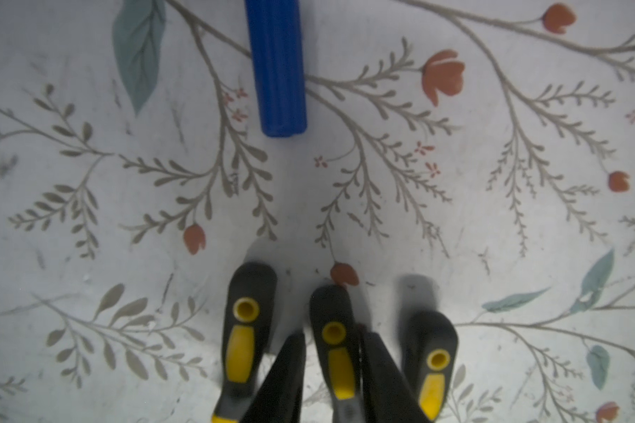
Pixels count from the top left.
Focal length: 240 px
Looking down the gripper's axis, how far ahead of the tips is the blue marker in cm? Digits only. 1.2
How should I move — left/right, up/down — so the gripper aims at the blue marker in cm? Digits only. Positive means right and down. [-1.4, -9.2]
